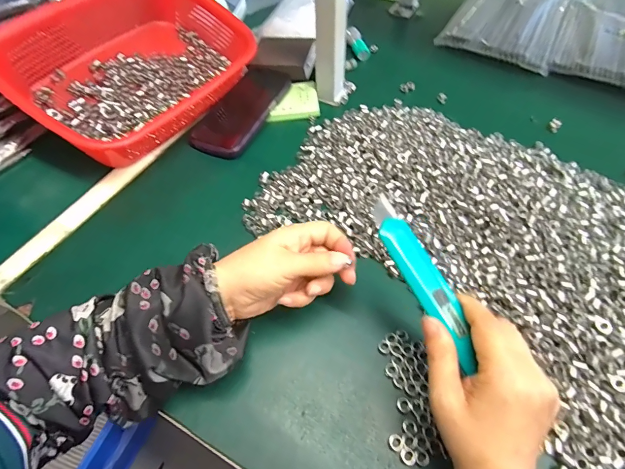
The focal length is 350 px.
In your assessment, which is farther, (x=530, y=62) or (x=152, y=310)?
(x=530, y=62)

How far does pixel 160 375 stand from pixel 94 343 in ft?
0.164

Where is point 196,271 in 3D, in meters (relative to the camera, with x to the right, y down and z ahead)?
(-0.086, 0.028, 0.267)

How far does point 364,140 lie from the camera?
44.9 centimetres

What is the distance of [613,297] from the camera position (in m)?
0.324

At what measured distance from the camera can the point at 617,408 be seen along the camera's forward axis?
0.881ft

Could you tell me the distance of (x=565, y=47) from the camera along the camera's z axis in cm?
57.0

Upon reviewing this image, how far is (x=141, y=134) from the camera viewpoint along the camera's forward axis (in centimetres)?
40.7

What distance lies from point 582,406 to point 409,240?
0.202 metres

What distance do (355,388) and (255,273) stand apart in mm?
139

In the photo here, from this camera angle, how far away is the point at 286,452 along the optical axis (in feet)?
0.905

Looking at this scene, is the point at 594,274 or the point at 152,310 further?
the point at 594,274

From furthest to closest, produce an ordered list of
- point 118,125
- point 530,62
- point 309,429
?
point 530,62 > point 118,125 > point 309,429

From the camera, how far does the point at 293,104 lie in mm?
511

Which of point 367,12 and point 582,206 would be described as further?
point 367,12

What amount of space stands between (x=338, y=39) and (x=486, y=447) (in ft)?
1.508

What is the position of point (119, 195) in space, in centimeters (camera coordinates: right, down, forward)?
(-23.5, -4.7, 44.0)

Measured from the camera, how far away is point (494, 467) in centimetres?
19.9

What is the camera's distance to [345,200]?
40.6cm

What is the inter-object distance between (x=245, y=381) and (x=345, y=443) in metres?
0.098

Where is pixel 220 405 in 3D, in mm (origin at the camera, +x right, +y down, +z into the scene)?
(-77, 144, 301)

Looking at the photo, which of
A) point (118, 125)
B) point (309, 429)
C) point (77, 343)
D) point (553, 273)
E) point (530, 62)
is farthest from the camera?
point (530, 62)

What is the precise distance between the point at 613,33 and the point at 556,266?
0.525m
